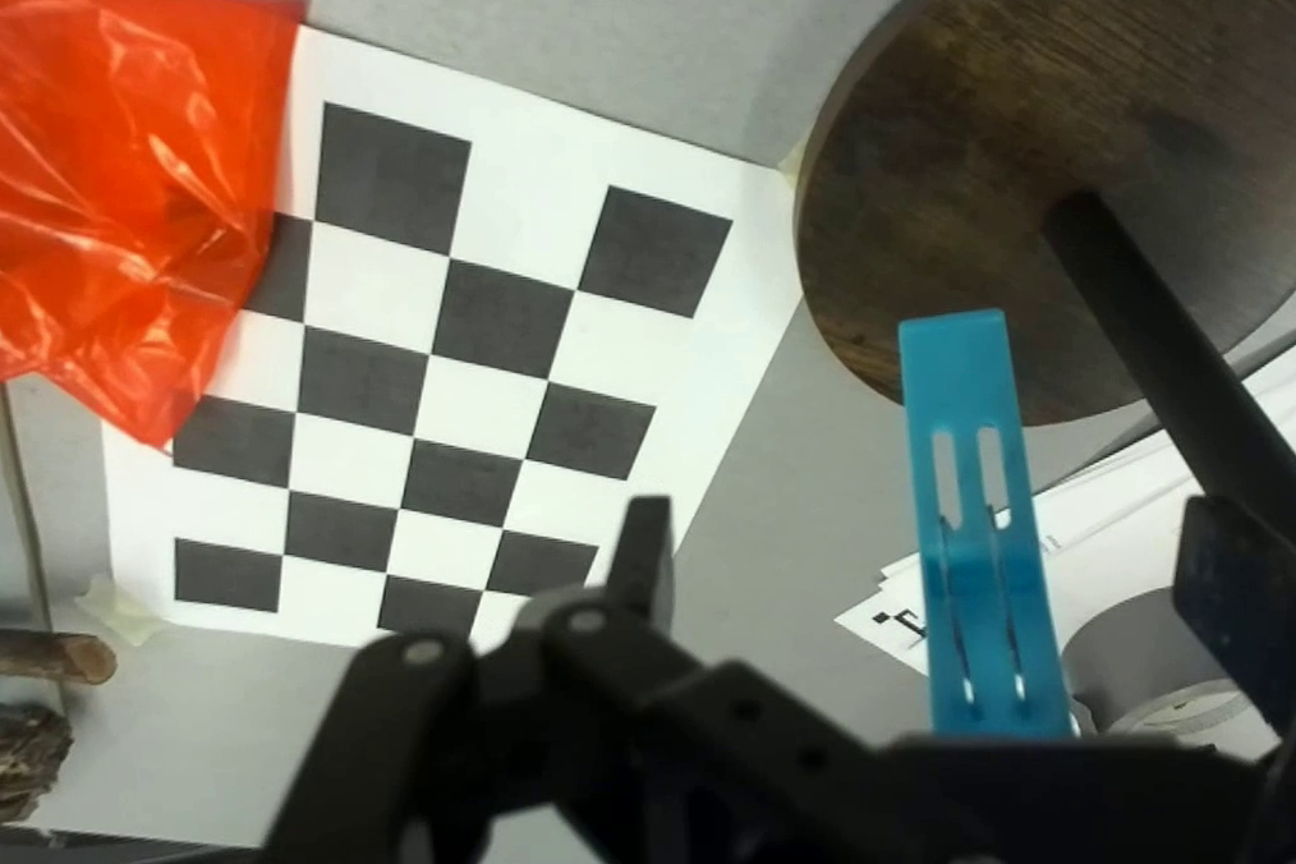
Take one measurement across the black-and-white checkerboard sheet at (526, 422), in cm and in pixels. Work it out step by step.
True span ≈ 17.4 cm
Opposite edges: (256, 290), (698, 506)
Span in pixels = sqrt((698 - 256)^2 + (506 - 290)^2) = 492 px
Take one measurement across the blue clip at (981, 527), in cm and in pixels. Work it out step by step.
True span ≈ 2.1 cm
Opposite edges: (919, 535), (1035, 522)
Span in pixels = sqrt((1035 - 919)^2 + (535 - 522)^2) = 117 px
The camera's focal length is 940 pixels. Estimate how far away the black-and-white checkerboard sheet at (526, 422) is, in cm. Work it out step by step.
Distance from the camera = focal length * true span / span in pixels = 940 * 17.4 / 492 = 33.2 cm
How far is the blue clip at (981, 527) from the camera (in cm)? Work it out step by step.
Distance from the camera = focal length * true span / span in pixels = 940 * 2.1 / 117 = 16.9 cm
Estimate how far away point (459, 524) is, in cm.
37.3
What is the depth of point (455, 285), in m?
0.300
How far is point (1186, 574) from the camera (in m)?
0.155
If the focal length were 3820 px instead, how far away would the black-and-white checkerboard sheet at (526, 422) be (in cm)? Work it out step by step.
Distance from the camera = focal length * true span / span in pixels = 3820 * 17.4 / 492 = 135.1 cm
